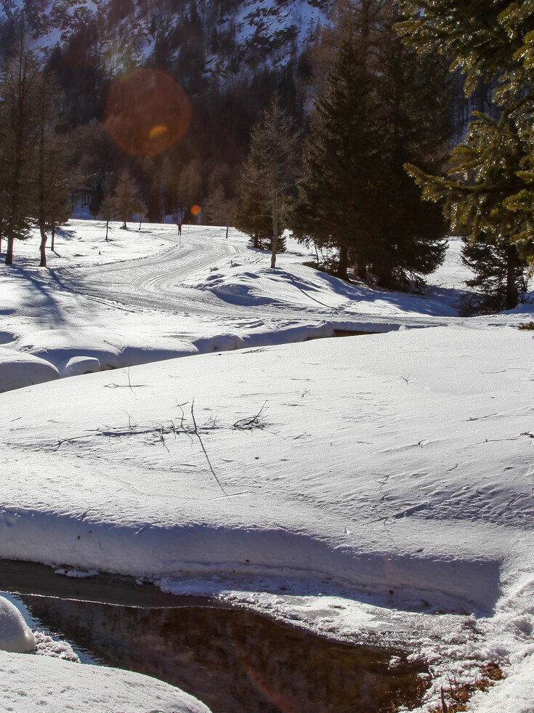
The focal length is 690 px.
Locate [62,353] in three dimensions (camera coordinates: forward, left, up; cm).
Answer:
(1525, 455, 11)

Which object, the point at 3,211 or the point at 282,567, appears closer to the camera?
the point at 282,567

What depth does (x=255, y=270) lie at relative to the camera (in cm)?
3080

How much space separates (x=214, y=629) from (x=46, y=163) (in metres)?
39.4

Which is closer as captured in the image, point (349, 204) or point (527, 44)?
point (527, 44)

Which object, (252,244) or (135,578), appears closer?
(135,578)

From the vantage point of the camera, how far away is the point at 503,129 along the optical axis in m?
4.27

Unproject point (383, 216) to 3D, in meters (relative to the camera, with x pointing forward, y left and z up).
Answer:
(29.62, -5.01, 6.09)

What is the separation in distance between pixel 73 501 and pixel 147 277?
26.5 m

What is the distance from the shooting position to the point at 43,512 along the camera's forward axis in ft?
22.8

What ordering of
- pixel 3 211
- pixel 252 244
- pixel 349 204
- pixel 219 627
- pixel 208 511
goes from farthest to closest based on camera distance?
pixel 252 244, pixel 3 211, pixel 349 204, pixel 208 511, pixel 219 627

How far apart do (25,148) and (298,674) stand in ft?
112

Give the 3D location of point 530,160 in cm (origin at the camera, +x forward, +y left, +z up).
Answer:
(385, -146, 111)

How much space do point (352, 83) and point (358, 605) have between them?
26.3 m

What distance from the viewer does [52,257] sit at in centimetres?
3905

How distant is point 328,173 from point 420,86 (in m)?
5.60

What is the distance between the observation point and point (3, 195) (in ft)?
115

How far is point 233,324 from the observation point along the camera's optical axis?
812 inches

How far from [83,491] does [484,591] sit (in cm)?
397

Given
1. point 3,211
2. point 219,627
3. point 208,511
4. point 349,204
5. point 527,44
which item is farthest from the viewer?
point 3,211

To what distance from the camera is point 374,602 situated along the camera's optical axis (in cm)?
585

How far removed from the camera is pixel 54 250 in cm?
4249

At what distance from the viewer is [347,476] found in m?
7.26
